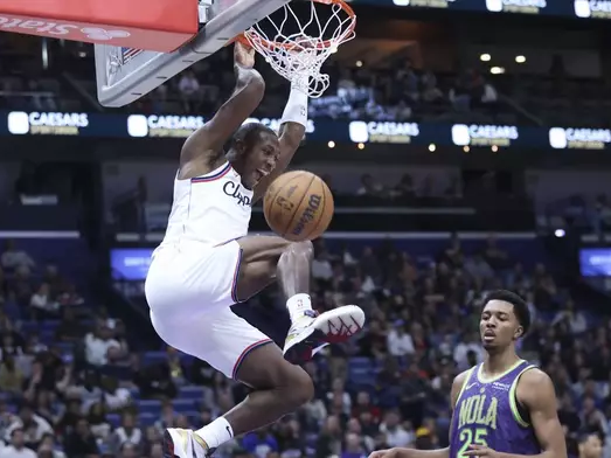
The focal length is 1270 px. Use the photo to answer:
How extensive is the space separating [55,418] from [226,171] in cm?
839

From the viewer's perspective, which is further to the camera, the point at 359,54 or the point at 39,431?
the point at 359,54

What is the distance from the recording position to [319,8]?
15.5m

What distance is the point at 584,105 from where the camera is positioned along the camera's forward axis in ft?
69.0

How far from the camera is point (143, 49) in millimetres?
6482

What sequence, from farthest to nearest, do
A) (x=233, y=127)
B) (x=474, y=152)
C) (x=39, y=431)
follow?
(x=474, y=152) → (x=39, y=431) → (x=233, y=127)

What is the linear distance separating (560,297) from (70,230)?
825 cm

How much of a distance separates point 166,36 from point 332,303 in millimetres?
11627

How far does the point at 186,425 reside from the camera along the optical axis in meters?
13.7

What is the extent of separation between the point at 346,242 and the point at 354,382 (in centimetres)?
528

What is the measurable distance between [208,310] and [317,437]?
8.58m

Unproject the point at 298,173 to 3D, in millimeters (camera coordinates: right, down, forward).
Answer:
(-35, -279, 6387)

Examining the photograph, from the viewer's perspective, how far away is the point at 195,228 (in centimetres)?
645

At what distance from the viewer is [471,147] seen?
76.4 feet

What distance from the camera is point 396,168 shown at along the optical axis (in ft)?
78.5

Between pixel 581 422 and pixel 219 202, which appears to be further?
pixel 581 422

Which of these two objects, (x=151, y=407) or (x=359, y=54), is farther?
(x=359, y=54)

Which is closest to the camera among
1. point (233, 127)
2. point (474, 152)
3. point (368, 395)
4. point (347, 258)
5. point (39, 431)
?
point (233, 127)

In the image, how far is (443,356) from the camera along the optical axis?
56.5ft

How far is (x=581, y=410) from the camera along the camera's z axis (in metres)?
17.0

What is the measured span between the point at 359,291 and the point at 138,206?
13.0 ft

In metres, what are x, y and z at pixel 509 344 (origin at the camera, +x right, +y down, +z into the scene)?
(1.05, 0.59, 6.54)

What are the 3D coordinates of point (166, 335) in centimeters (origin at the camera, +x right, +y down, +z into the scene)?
(-72, 56, 660)
